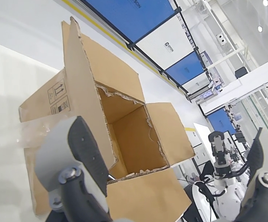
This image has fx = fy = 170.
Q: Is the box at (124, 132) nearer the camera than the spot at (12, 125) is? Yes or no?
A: no
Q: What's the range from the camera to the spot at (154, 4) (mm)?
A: Approximately 2715mm.
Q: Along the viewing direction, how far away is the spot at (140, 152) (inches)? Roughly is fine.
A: Looks like 21in.
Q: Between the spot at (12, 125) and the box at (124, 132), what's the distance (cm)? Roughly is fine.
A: I get 28cm.
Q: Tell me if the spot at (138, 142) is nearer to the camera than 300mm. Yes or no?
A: no
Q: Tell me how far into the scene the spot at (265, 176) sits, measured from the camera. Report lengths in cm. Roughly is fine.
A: It's roughly 7cm from the lens.
